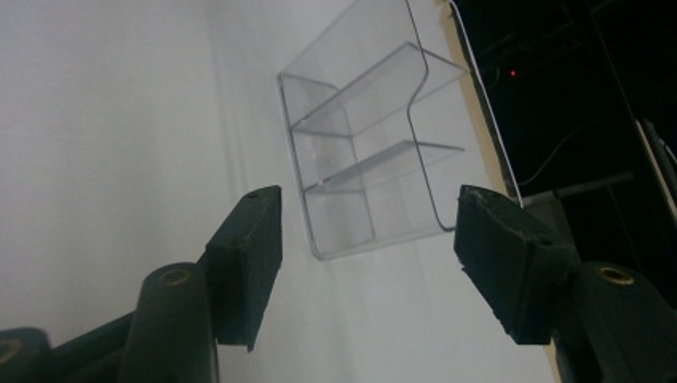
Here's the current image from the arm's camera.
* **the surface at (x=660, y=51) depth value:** 1.6 metres.
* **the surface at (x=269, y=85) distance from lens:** 0.2 metres.
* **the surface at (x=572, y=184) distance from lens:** 2.0 metres.
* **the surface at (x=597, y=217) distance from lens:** 2.0 metres.
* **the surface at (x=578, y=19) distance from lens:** 1.6 metres.
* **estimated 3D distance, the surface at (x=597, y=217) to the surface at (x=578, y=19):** 1.1 metres.
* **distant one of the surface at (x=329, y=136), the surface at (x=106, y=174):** The surface at (x=329, y=136).
